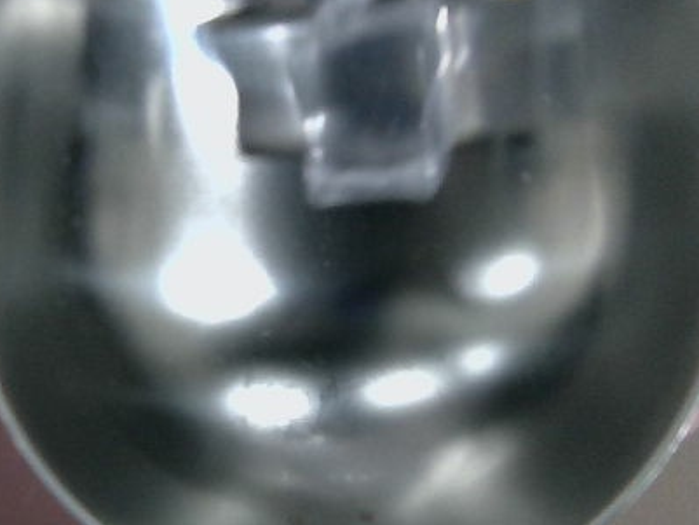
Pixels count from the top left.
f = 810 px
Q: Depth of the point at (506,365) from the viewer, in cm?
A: 11.4 centimetres
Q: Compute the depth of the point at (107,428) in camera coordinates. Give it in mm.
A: 103 millimetres
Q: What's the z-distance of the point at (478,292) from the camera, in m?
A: 0.117 metres
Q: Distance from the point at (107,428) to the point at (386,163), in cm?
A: 5.5 centimetres
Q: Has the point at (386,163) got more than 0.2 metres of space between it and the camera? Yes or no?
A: no
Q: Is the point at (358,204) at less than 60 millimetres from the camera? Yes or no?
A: no
